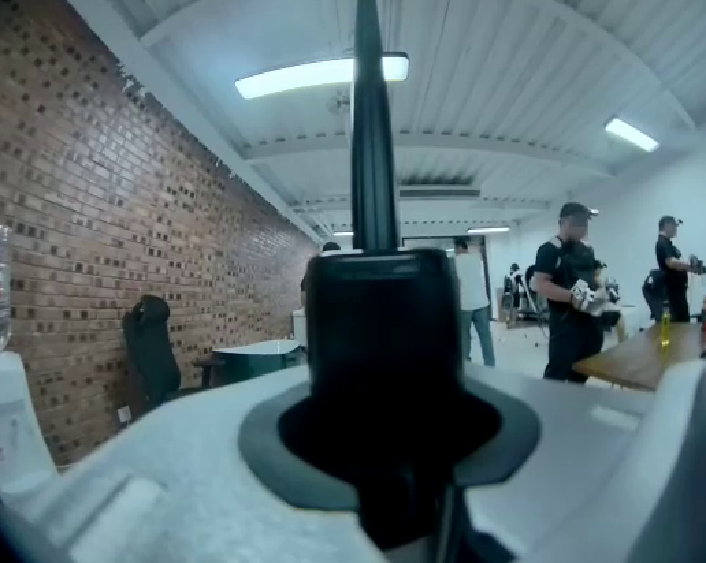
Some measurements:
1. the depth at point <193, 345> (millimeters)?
about 1422 millimeters
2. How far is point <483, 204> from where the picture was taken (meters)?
about 3.141 meters
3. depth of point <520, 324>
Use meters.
about 3.782 meters
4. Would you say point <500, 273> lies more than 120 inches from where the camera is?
yes
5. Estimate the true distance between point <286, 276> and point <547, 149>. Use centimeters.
about 409.7 centimeters
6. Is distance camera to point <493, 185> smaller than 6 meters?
yes
